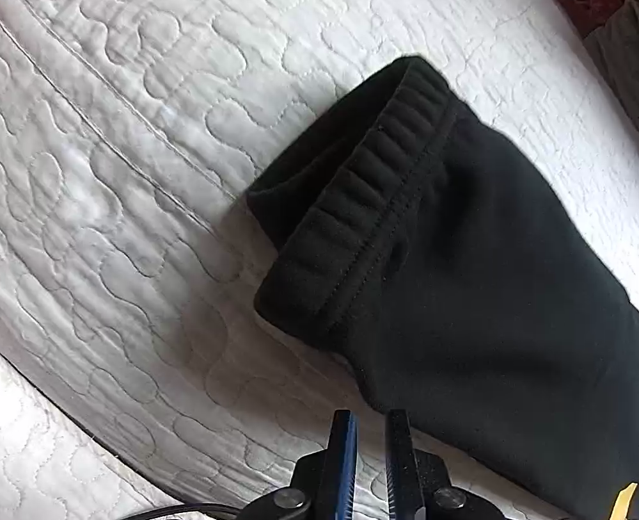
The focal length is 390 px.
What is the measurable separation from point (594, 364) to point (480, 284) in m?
0.100

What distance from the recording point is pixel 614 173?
0.942 feet

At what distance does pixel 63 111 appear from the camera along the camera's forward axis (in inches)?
5.31

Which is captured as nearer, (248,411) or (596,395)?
(248,411)

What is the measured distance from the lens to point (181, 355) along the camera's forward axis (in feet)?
0.502

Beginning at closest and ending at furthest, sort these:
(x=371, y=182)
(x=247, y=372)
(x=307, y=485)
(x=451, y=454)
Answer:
(x=307, y=485)
(x=371, y=182)
(x=247, y=372)
(x=451, y=454)

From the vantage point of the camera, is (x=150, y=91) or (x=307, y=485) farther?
(x=150, y=91)

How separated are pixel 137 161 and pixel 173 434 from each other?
0.116 metres

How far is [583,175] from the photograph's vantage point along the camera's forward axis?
25.5 centimetres

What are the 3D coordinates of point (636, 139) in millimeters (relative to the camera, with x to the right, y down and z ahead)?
(376, -168, 352)

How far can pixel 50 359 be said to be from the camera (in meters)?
0.143

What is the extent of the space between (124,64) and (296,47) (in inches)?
2.97

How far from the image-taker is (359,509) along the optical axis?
0.562 feet

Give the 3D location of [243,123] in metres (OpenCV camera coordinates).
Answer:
(-0.032, -0.056, 0.152)

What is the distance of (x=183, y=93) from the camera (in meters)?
0.145

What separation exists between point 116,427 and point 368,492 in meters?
0.127

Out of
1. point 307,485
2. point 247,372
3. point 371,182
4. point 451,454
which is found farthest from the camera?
point 451,454

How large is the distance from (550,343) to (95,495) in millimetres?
236

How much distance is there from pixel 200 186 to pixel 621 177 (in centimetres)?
36.7

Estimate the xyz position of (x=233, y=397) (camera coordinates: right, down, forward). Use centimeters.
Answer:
(-3.7, 5.6, 15.7)

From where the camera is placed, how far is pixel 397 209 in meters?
0.133

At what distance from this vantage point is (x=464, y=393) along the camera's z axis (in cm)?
16.5

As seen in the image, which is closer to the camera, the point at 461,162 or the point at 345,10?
the point at 461,162
